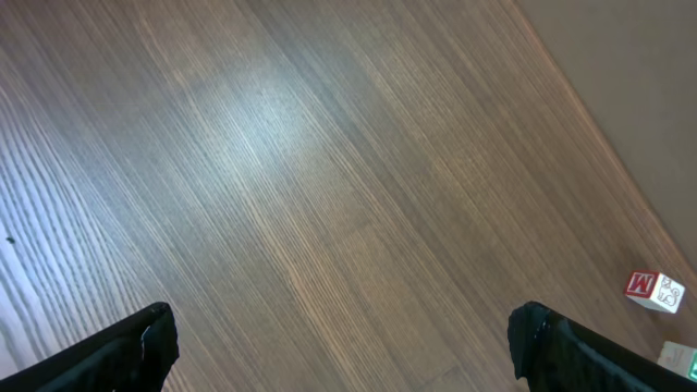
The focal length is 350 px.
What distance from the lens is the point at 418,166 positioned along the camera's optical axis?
1.216 feet

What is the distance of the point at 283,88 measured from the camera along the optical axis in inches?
14.35

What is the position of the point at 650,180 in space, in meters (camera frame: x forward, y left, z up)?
(0.385, -0.332, 0.019)

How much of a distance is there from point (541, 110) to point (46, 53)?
1.699 ft

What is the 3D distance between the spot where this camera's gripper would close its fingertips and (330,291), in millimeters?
253

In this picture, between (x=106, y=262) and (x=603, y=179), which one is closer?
(x=106, y=262)

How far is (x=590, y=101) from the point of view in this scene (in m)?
0.40

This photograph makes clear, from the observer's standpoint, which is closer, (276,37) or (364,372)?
(364,372)

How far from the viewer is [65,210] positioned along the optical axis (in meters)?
0.32

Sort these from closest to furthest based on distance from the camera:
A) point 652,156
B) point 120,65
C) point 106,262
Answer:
point 106,262
point 120,65
point 652,156

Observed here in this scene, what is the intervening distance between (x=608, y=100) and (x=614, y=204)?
11.4 centimetres

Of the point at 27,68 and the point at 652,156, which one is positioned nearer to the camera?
the point at 27,68

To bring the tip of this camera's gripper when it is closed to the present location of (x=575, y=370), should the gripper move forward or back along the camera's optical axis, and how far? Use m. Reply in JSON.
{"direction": "back", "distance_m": 0.022}

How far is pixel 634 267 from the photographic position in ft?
1.26

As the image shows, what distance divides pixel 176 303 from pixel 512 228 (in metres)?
0.34

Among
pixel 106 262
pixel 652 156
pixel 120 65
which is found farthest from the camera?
pixel 652 156

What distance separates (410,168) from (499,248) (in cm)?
12.6

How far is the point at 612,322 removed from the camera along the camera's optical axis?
371 millimetres

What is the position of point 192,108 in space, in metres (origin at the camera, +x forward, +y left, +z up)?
(0.350, 0.156, 0.088)

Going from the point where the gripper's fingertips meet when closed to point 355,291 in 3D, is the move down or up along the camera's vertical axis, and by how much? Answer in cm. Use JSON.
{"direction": "down", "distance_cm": 5.8}

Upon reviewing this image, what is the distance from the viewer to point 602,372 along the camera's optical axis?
65 mm

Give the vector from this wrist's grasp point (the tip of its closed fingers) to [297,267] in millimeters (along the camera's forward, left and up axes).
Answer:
(245, 48, -34)

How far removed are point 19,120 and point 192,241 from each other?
7.81 inches

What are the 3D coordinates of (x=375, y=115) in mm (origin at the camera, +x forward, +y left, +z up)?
(373, -28, 85)

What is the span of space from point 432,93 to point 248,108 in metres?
0.20

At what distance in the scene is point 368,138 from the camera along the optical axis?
0.37m

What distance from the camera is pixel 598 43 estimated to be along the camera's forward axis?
0.36 meters
